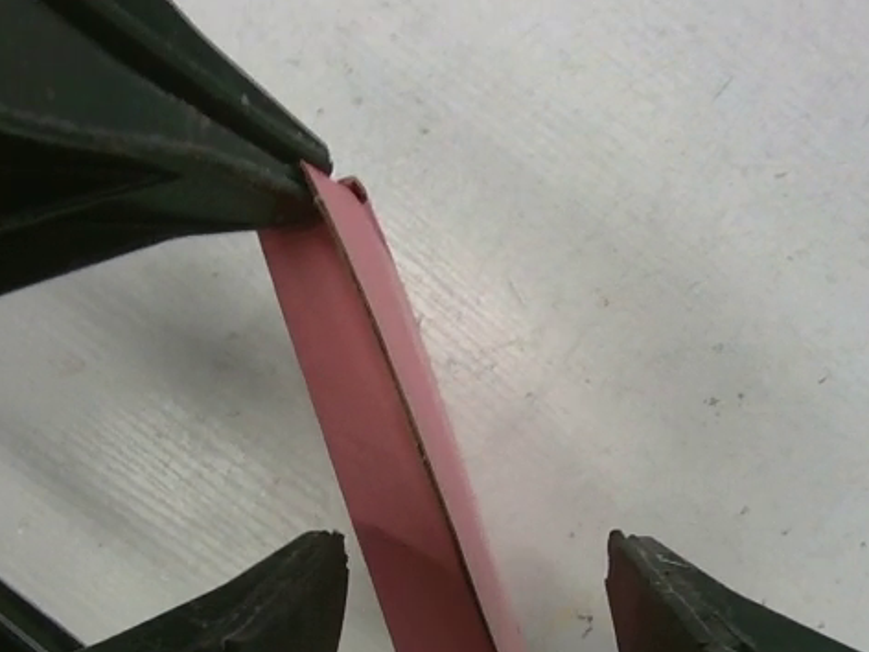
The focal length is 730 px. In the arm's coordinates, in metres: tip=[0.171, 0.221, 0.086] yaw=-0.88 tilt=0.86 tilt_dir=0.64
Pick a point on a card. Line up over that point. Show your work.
Card: pixel (400, 485)
Where the gripper would land: (464, 517)
Gap right in the image ≈ -0.013 m
Gap up in the image ≈ 0.006 m
Image right, in the arm's axes = (cos(yaw), sin(yaw)) = (cos(-0.88), sin(-0.88)) = (0.637, -0.771)
Image up, in the arm's axes = (-sin(yaw), cos(yaw)) = (0.771, 0.637)
Move = gap right · image right + gap up · image up = -0.013 · (0.637, -0.771) + 0.006 · (0.771, 0.637) = (-0.004, 0.014) m
New position = tip + move = (0.171, 0.221) + (-0.004, 0.014) = (0.167, 0.235) m
Length of the move = √((-0.004)² + 0.014²) = 0.015 m
Lined up before moving (within 0.02 m)? 0.015 < 0.02, so yes
